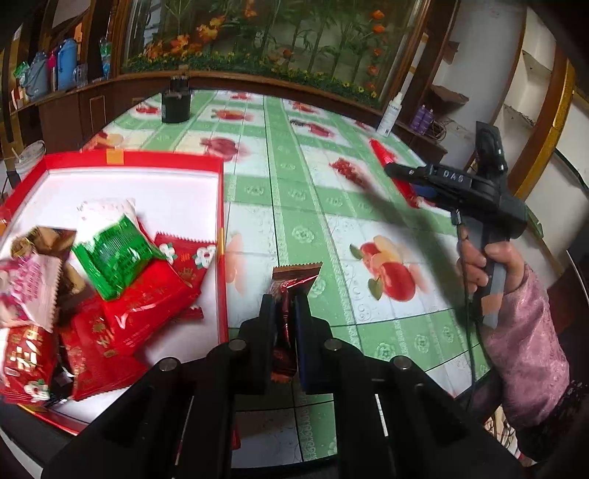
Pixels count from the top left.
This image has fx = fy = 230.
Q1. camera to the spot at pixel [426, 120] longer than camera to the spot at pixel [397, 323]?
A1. Yes

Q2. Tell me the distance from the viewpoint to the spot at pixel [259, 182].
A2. The distance between the lens and the spot at pixel [259, 182] is 27.4 cm.

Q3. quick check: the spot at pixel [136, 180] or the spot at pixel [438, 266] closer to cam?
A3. Between the spot at pixel [136, 180] and the spot at pixel [438, 266], the lens is nearest to the spot at pixel [136, 180].

